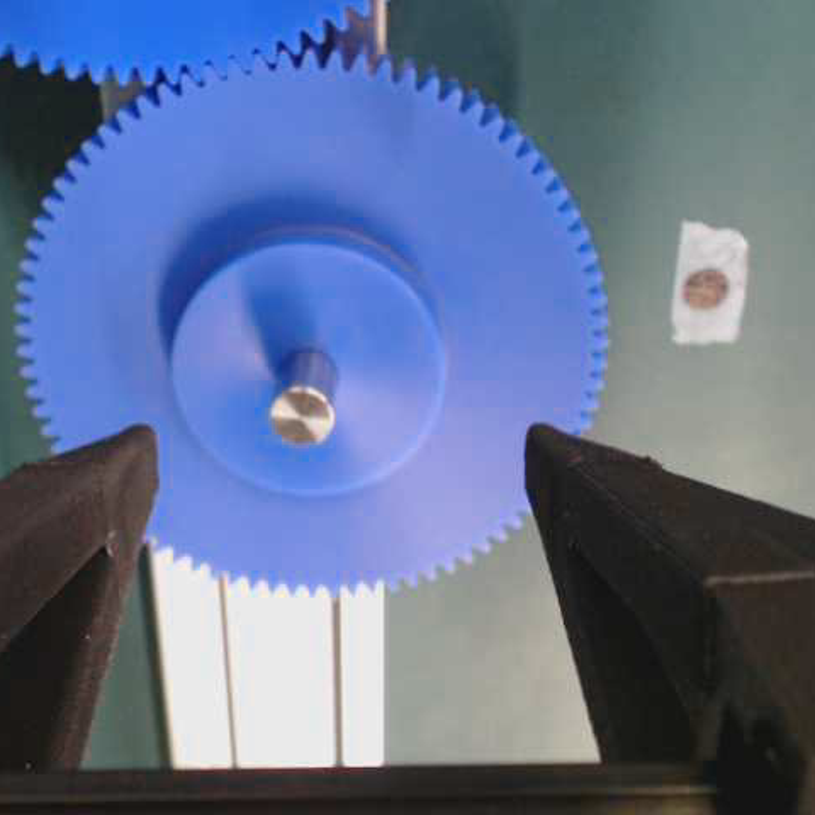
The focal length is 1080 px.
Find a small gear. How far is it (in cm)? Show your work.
Pixel: (309, 267)
Edge pixels: (23, 281), (603, 361)
Size in pixels = sqrt((603 - 23)^2 + (361 - 281)^2) = 585 px
Actual size ≈ 12.2 cm
Distance from the camera = focal length * actual size / size in pixels = 1080 * 12.2 / 585 = 22.5 cm
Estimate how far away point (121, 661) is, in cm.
33.2
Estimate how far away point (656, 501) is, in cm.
12.1
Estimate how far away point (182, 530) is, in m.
0.248
